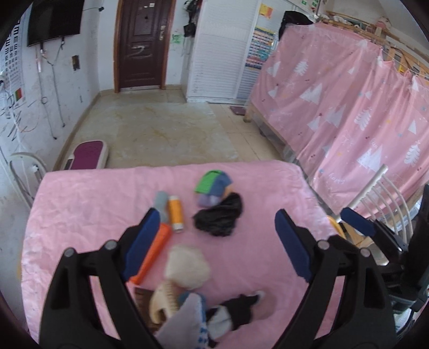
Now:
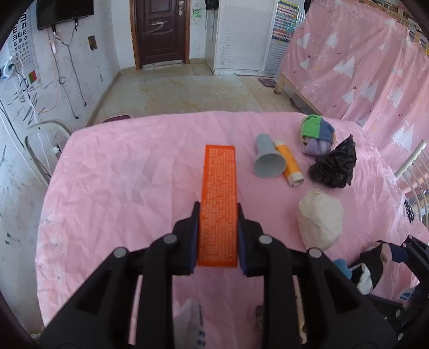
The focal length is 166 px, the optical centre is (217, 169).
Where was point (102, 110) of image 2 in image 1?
[78, 132]
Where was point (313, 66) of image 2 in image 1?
[281, 94]
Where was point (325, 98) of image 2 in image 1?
[291, 126]
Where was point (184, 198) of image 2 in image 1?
[103, 234]
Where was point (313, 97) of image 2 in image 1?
[279, 126]
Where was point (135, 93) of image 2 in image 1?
[110, 117]
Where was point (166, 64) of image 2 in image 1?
[142, 89]
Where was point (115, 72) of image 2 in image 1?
[95, 93]
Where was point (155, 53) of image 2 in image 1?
[133, 77]
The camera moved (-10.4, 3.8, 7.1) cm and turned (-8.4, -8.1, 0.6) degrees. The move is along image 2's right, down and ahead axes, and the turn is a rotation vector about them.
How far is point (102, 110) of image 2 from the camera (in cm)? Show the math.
In image 1: (78, 132)
Lens distortion: too large to triangulate
Estimated depth ≈ 144.4 cm
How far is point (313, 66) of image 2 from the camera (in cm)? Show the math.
In image 1: (281, 94)
Lens distortion: too large to triangulate
Estimated depth ≈ 116.8 cm
